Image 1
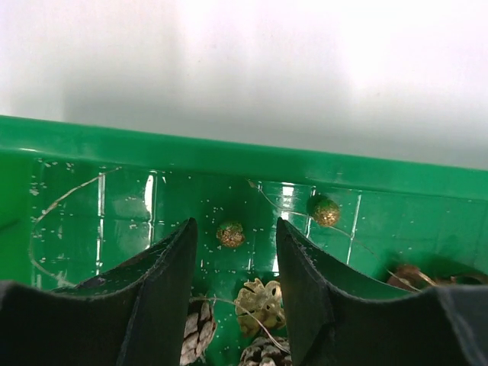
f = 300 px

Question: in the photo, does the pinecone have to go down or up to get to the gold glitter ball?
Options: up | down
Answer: up

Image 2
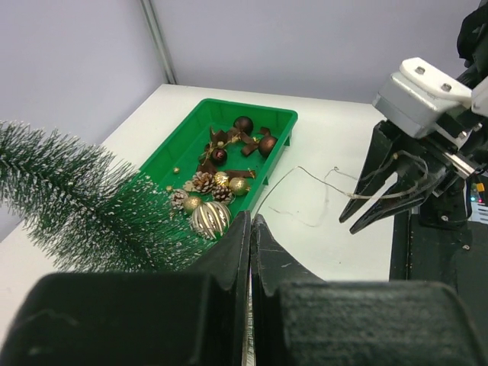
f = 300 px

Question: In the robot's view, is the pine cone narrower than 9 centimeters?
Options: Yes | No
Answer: Yes

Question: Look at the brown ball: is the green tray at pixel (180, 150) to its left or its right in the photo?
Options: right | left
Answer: left

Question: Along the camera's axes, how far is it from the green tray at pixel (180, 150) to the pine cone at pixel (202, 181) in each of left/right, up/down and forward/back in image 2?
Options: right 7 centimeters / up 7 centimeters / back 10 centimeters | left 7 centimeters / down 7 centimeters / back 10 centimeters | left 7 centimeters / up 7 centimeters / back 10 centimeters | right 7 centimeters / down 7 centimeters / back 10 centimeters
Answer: right 7 centimeters / down 7 centimeters / back 10 centimeters

